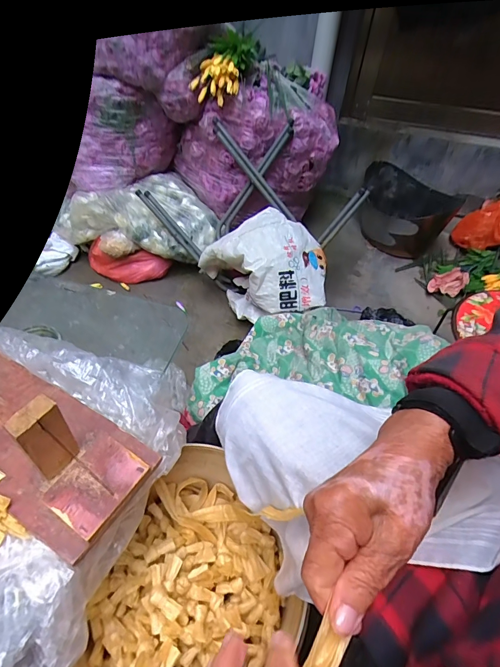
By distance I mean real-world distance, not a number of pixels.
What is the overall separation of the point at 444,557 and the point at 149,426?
0.310 meters

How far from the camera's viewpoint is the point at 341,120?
1.443 m

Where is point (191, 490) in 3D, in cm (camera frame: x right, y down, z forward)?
(-9.8, 26.5, 62.5)

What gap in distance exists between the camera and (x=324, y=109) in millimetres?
1221

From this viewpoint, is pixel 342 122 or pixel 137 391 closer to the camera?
pixel 137 391

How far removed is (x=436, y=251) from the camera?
4.744 feet

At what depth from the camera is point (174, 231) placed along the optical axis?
3.831 ft

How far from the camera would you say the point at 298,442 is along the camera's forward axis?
40.4cm

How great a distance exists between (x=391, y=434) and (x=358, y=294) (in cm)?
106.9

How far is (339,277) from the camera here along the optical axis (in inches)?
51.16

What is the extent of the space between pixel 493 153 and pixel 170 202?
124.3 centimetres

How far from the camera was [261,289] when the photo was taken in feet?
3.192

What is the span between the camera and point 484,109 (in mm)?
1381

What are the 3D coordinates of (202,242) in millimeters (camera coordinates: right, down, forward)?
(-156, -301, 1224)

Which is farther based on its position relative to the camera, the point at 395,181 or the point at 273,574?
the point at 395,181

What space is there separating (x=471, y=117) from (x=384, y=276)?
718mm

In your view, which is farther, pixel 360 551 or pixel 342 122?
pixel 342 122

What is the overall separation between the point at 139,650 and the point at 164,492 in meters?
0.183

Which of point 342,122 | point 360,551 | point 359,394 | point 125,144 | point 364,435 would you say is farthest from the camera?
point 342,122

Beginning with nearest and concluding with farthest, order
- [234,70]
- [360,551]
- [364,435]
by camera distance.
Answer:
[360,551], [364,435], [234,70]

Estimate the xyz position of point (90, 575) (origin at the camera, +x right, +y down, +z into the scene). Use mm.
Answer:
(-150, 228, 350)

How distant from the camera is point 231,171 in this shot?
117.5cm

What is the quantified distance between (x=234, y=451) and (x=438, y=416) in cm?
26.6
